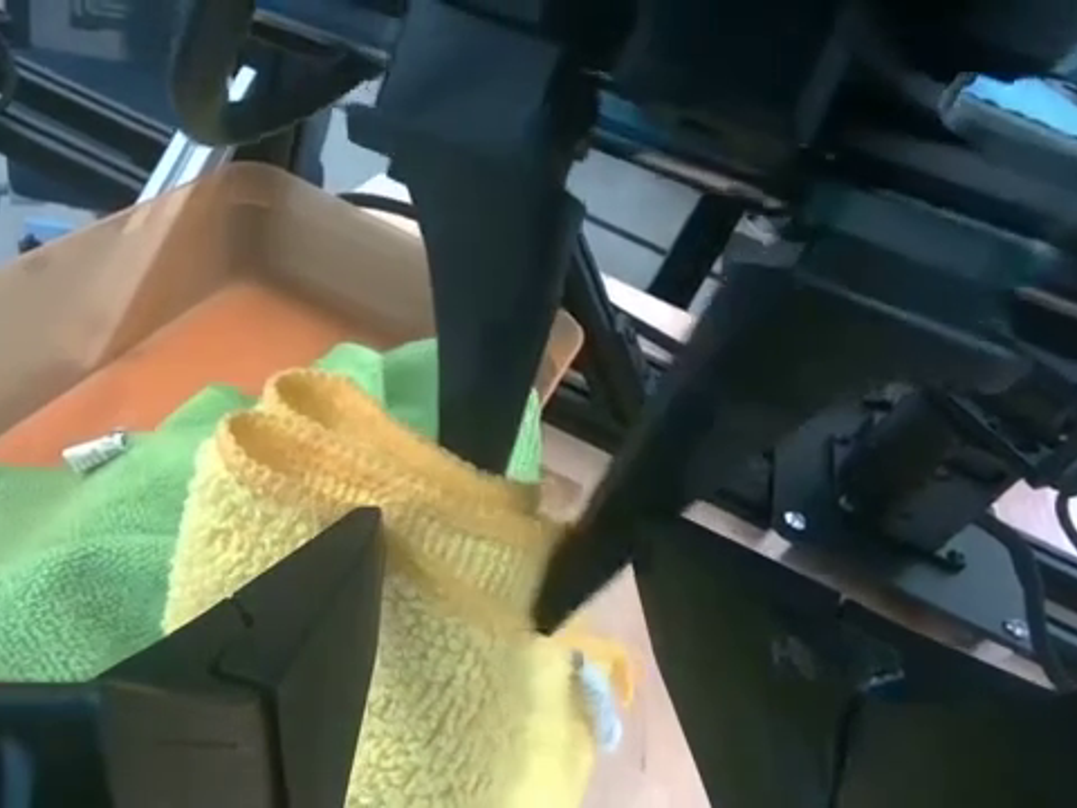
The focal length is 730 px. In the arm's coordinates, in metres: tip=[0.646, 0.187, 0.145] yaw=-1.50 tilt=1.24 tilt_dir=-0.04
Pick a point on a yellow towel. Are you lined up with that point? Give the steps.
Yellow towel: pixel (476, 728)
Spot straight below the gripper: (505, 541)
Offset right in the picture ≈ 0.003 m
Offset up in the picture ≈ -0.018 m
Picture right, in the arm's axes = (cos(yaw), sin(yaw)) = (cos(-1.50), sin(-1.50)) = (0.071, -0.997)
Picture up, in the arm's axes = (-sin(yaw), cos(yaw)) = (0.997, 0.071)
Move = offset right × picture right + offset up × picture up = 0.003 × (0.071, -0.997) + (-0.018) × (0.997, 0.071) = (-0.018, -0.004) m
Target = tip + move = (0.646, 0.187) + (-0.018, -0.004) = (0.628, 0.183) m
Distance to move = √((-0.018)² + (-0.004)²) = 0.018 m
Lined up (within 0.02 m)? 0.018 < 0.02, so yes
